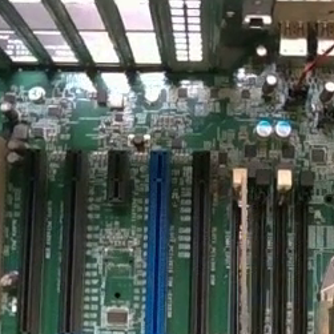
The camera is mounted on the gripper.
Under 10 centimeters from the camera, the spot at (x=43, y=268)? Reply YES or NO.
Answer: NO
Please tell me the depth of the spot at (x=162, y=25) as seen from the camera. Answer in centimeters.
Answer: 22.7 centimeters.
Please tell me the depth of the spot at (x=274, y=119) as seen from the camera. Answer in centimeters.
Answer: About 26.4 centimeters from the camera.
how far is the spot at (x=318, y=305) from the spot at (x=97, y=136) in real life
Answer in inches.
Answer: About 5.4 inches, straight-line.
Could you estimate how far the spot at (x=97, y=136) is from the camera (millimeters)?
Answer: Looks like 269 millimeters.
